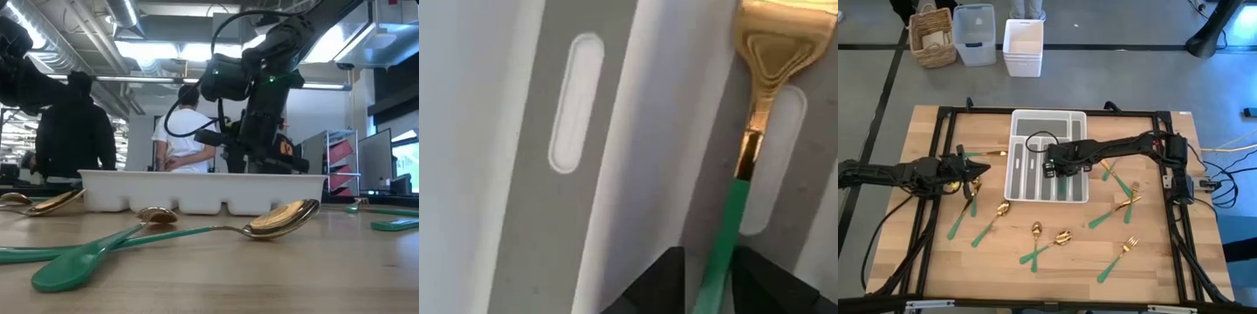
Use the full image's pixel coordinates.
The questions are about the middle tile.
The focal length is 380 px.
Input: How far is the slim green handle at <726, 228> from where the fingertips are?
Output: 1.5cm.
